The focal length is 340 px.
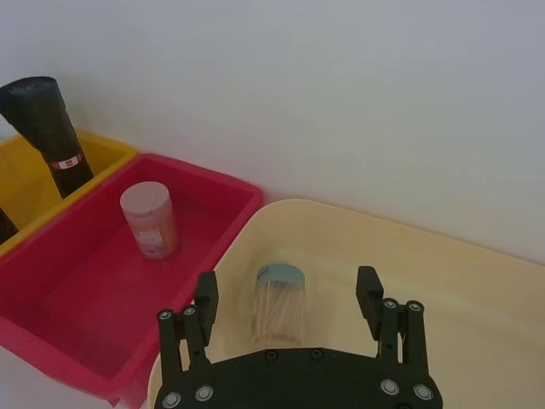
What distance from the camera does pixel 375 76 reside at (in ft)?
0.875

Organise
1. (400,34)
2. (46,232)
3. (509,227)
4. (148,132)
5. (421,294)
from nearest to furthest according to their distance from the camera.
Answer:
(400,34)
(509,227)
(46,232)
(421,294)
(148,132)

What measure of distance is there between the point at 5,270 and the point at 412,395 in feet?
1.134

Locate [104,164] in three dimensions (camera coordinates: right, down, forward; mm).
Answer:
(-231, -55, 453)

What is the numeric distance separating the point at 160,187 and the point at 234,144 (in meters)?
0.092

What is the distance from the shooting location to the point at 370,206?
0.348 m

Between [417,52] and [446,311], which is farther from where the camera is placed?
[446,311]

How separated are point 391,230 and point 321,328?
121mm

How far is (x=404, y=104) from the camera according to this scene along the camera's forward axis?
271 millimetres

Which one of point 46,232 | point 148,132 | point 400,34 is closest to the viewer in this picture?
point 400,34

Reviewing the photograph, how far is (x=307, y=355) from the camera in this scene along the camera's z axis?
11.2 cm

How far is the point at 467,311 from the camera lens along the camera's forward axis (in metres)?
0.344

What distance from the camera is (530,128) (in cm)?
24.2

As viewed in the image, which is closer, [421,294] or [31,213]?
[421,294]

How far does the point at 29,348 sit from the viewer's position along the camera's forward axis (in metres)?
0.241

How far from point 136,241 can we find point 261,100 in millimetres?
204

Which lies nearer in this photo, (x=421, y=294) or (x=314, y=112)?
(x=314, y=112)

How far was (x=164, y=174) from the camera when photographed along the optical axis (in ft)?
1.374

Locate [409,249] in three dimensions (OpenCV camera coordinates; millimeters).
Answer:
(138, 46, 341)

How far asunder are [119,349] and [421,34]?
366mm

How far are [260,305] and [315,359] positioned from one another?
0.698ft

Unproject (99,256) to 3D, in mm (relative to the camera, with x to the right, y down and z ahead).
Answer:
(-200, 60, 381)

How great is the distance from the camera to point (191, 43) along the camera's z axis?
316 millimetres
